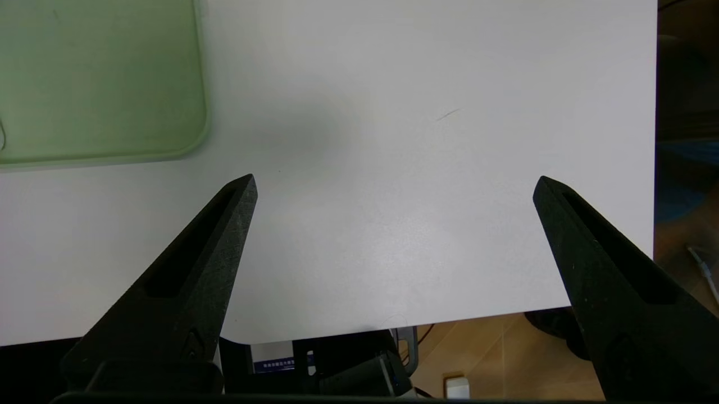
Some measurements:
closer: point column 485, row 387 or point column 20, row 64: point column 20, row 64
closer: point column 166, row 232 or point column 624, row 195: point column 166, row 232
